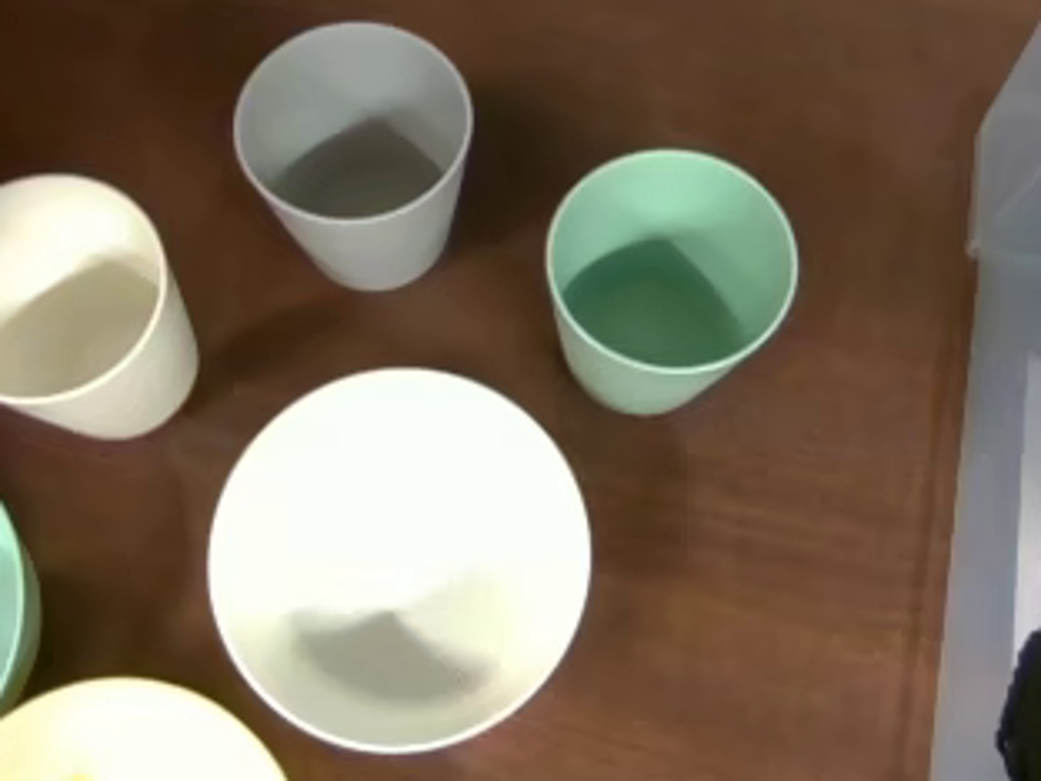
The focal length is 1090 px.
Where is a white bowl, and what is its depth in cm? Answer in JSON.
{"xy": [402, 529], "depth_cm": 38.7}
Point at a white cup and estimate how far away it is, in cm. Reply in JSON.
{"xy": [51, 312], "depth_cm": 38.6}
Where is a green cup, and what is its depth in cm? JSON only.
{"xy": [675, 241], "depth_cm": 39.8}
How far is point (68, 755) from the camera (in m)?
0.34
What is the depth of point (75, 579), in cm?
38.5
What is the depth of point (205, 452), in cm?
40.2
